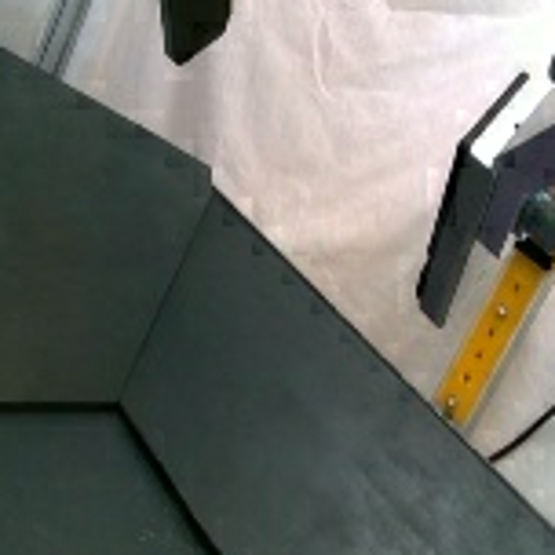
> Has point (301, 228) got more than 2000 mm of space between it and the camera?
No
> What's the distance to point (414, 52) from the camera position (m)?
About 0.686 m.
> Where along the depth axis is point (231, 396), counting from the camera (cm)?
50.5 cm.
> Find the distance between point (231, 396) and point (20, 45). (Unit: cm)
They're about 69.6 cm apart.
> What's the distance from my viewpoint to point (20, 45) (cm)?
I'd estimate 94.4 cm.
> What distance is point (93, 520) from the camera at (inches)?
Maybe 15.4 in.
